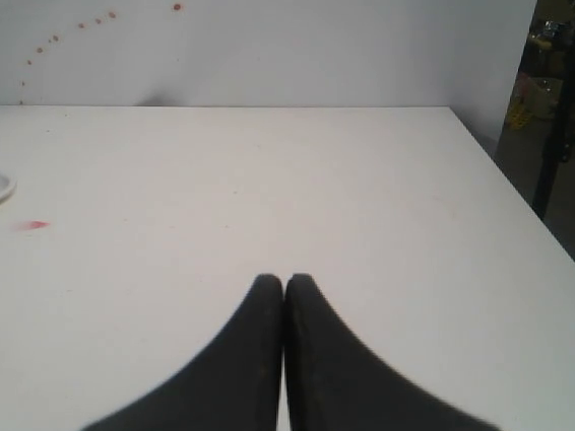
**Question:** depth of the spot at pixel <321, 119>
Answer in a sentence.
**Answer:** The spot at pixel <321, 119> sits 27.8 in from the camera.

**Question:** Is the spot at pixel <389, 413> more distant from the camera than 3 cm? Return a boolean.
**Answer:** True

